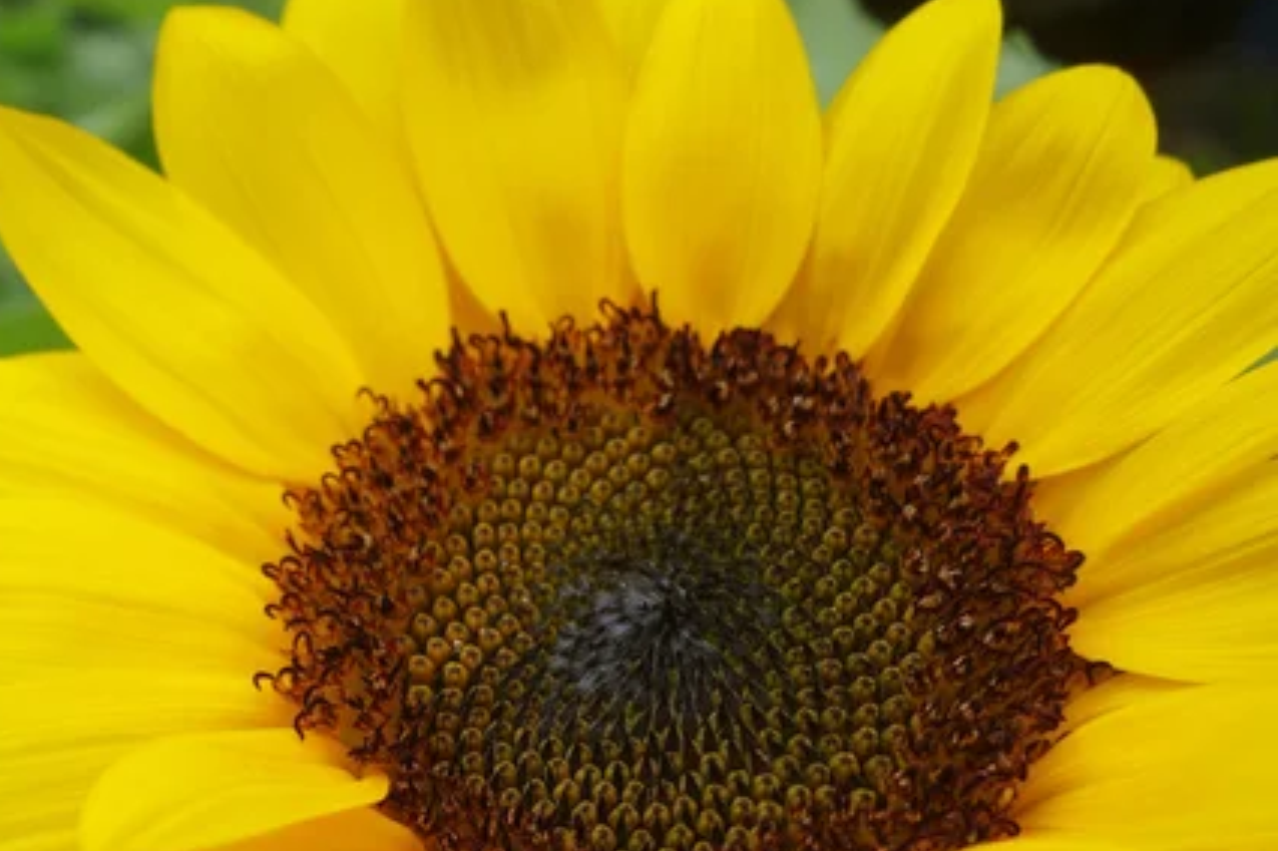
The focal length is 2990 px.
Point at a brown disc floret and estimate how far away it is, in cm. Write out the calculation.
Pixel: (678, 629)
Opposite edges: (275, 563), (1069, 690)
Apparent size = √((1069 − 275)² + (690 − 563)²) = 804 px
Physical size ≈ 7.6 cm
Distance = focal length × physical size / apparent size = 2990 × 7.6 / 804 = 28.3 cm
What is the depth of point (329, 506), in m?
0.288
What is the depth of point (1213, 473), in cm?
27.1
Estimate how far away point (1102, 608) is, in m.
0.277
